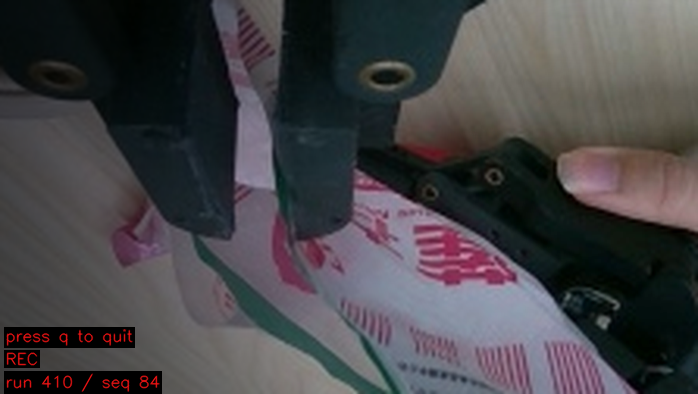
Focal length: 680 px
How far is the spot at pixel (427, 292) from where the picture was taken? roughly 15 centimetres
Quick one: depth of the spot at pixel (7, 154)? roughly 24 centimetres
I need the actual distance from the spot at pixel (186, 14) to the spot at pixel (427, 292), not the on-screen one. roughly 9 centimetres
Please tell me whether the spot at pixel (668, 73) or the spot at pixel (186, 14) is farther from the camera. the spot at pixel (668, 73)
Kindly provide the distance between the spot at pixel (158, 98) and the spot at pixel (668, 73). roughly 24 centimetres
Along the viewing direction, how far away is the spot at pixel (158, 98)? roughly 8 centimetres
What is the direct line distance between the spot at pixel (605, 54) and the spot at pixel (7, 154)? roughly 22 centimetres
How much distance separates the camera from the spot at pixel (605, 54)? roughly 25 centimetres
